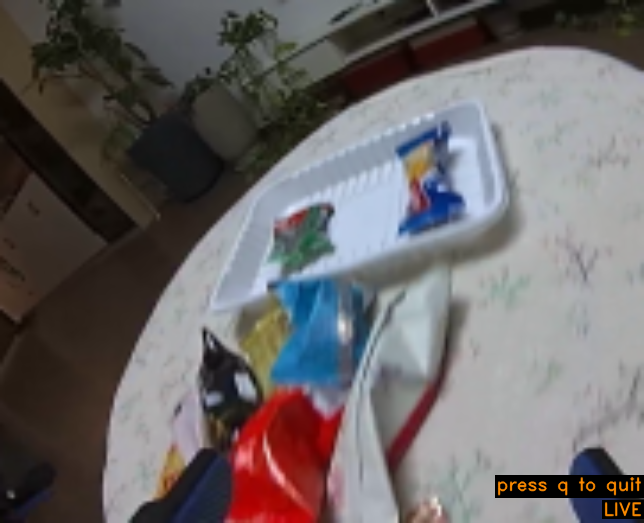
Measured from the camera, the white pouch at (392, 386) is 0.24 m away.
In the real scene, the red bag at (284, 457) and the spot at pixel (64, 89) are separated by 3.40 m, point to point.
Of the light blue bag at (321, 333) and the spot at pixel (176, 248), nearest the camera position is the light blue bag at (321, 333).
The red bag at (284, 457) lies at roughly 0.23 m from the camera.
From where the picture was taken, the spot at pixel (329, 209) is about 0.45 m away.
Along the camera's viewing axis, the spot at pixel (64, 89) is 2.74 m out.
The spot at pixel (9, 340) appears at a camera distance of 4.32 m.
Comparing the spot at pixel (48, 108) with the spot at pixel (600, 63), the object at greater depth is the spot at pixel (48, 108).
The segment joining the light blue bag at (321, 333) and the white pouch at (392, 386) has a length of 0.06 m.
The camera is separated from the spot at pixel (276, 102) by 2.15 m.
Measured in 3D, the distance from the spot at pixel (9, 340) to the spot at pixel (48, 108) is 2.99 m.
